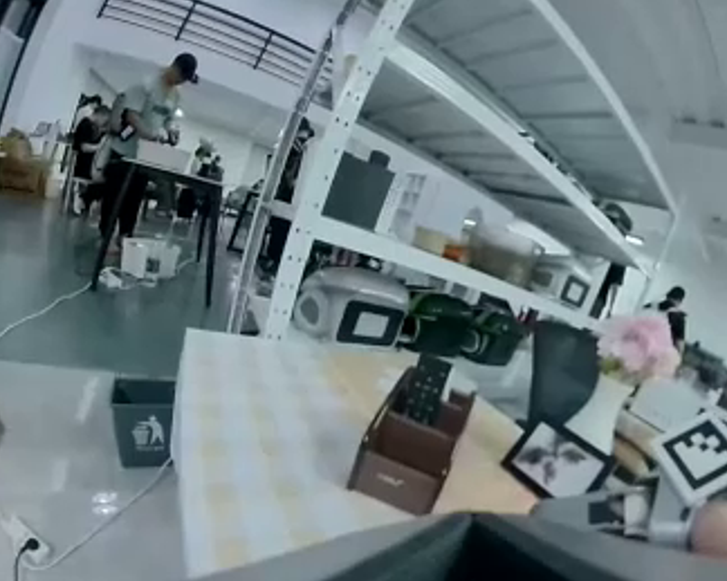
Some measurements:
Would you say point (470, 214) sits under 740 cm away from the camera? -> yes
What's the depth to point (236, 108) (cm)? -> 539.9 cm from the camera.
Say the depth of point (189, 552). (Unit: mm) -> Maybe 232 mm.
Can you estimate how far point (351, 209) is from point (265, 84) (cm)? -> The distance is about 579.4 cm.
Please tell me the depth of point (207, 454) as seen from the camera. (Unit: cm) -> 35.8 cm or so.
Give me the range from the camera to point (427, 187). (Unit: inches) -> Maybe 184.7 in.
